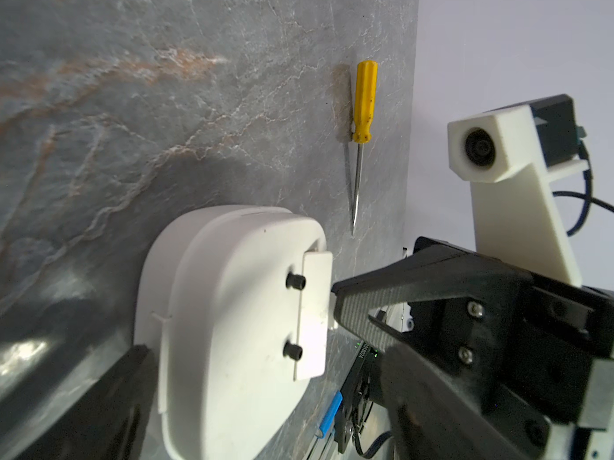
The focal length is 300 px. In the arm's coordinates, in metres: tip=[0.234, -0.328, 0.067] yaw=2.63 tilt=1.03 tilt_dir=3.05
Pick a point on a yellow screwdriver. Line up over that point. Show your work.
Yellow screwdriver: at (368, 67)
Where the gripper would land: (241, 350)
Error right in the picture ≈ 0.202 m
Error up in the picture ≈ 0.133 m
Picture right, in the arm's axes = (cos(yaw), sin(yaw)) = (cos(2.63), sin(2.63)) = (-0.872, 0.490)
Picture up, in the arm's axes = (-sin(yaw), cos(yaw)) = (-0.490, -0.872)
Move = error right × picture right + error up × picture up = 0.202 × (-0.872, 0.490) + 0.133 × (-0.490, -0.872) = (-0.241, -0.017) m
Goal = tip + move = (0.234, -0.328) + (-0.241, -0.017) = (-0.007, -0.345) m
Distance to move = √((-0.241)² + (-0.017)²) = 0.242 m
Lined up before moving (within 0.02 m)? 0.242 ≥ 0.02, so no
